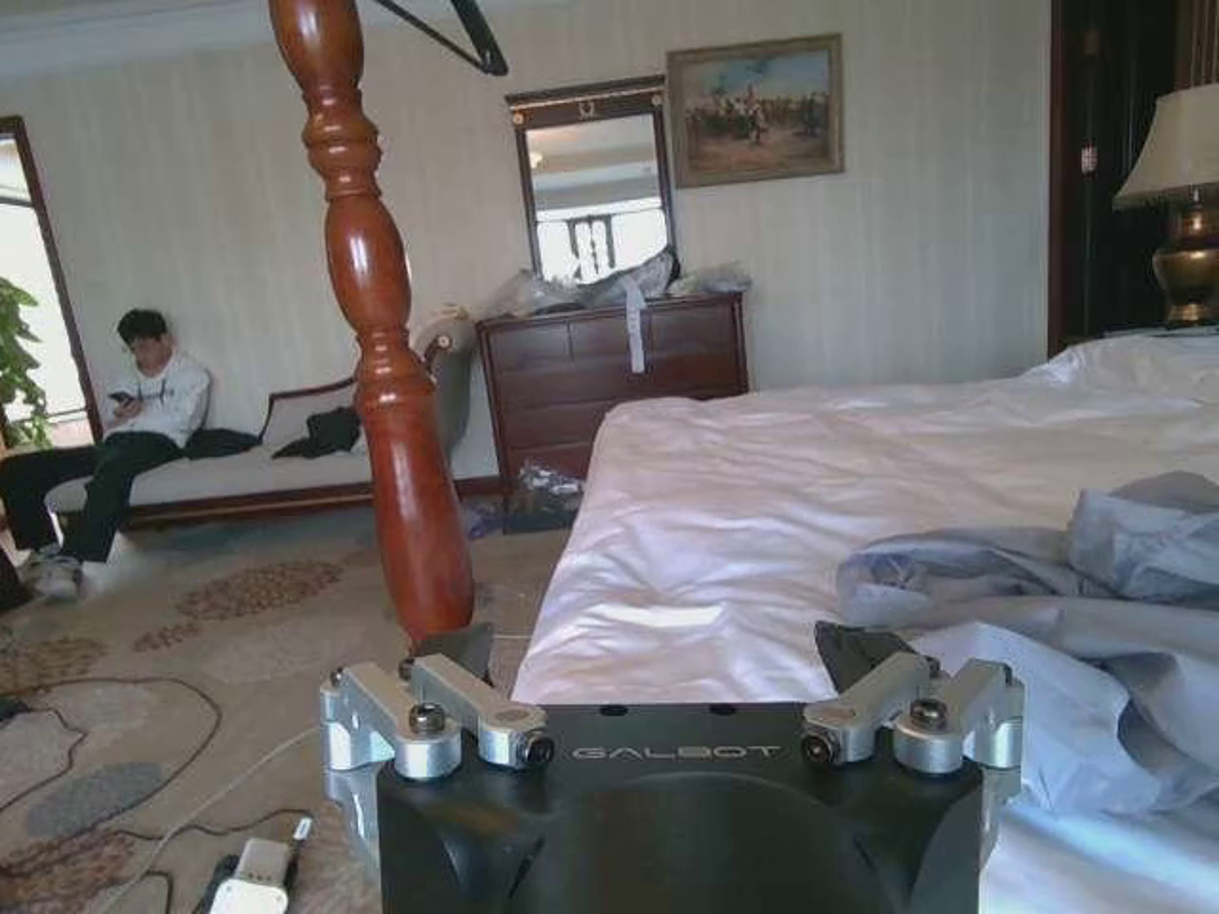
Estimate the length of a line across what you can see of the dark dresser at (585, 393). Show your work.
True span ≈ 115.3 cm
Edges: (491, 405), (746, 375)
Span in pixels = sqrt((746 - 491)^2 + (405 - 375)^2) = 257 px
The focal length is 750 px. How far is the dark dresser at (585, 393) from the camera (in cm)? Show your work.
Depth = focal length * true span / span in pixels = 750 * 115.3 / 257 = 336.5 cm
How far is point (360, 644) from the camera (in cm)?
223.8
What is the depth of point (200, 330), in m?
3.865
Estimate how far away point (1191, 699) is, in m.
0.341
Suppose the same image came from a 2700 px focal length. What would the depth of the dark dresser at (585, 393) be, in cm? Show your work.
Depth = focal length * true span / span in pixels = 2700 * 115.3 / 257 = 1211.3 cm
